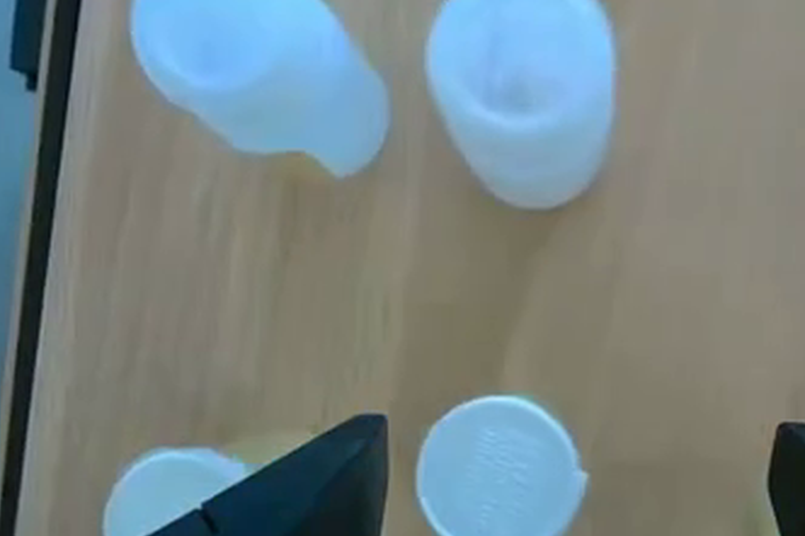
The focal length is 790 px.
After a 180-degree roll of the camera about its lens axis, is the white cap at <500, 479> pictured to the right or left of the white-capped bottle at <253, 61>?
Answer: left
To shift the view from the white cap at <500, 479> toward the white-capped bottle at <253, 61>, should the camera pan right or left?
Answer: left
